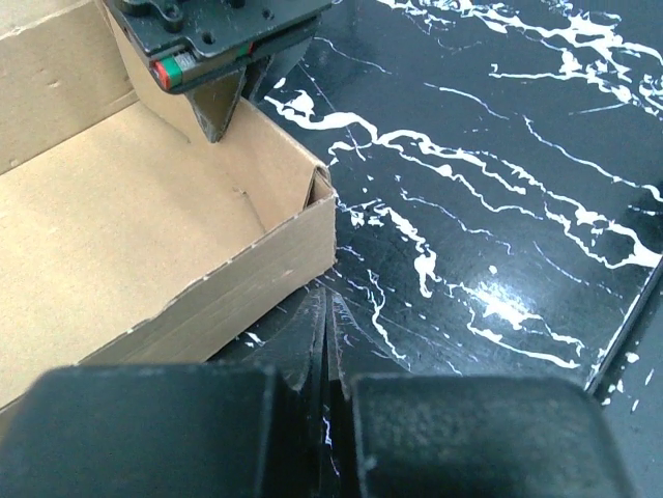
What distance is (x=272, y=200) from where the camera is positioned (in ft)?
0.60

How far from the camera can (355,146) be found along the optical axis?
0.23m

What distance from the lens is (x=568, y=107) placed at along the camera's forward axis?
0.22 meters

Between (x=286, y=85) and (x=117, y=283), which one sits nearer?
(x=117, y=283)

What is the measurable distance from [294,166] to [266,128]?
0.066 ft

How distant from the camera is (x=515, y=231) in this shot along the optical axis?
189 mm

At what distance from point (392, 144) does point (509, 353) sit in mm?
123

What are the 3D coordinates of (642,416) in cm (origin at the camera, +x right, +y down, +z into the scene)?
(11.3, 6.0, 14.6)

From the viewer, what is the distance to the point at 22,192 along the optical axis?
0.741ft

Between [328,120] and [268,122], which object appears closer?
[268,122]

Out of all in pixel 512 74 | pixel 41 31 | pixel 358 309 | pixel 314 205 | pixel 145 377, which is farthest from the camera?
pixel 512 74

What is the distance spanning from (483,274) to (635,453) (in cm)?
8.3

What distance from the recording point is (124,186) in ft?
0.74

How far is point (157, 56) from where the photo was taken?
0.355ft

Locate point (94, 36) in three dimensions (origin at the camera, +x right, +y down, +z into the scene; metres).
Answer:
(-0.134, -0.122, 0.225)

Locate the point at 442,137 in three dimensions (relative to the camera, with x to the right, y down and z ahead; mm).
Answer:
(60, -63, 221)

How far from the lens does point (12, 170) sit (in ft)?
0.77

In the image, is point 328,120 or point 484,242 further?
point 328,120

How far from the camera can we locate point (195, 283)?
12.4cm

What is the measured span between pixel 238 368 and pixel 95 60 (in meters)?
0.27

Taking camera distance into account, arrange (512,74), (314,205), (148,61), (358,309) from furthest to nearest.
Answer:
(512,74) > (358,309) > (314,205) > (148,61)

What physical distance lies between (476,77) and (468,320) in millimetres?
154

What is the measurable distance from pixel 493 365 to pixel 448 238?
0.06m
